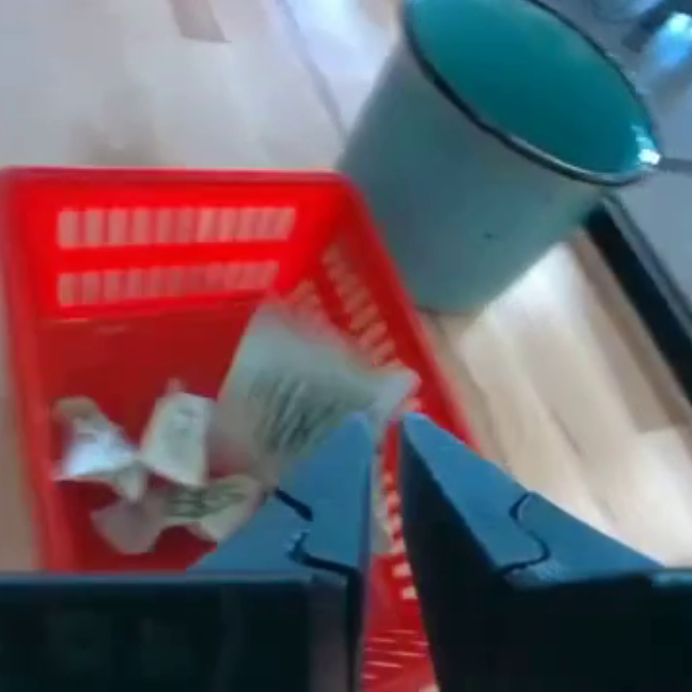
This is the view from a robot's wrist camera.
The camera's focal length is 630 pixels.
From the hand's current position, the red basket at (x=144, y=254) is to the left.
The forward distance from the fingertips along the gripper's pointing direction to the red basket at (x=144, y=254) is 10.4 cm.
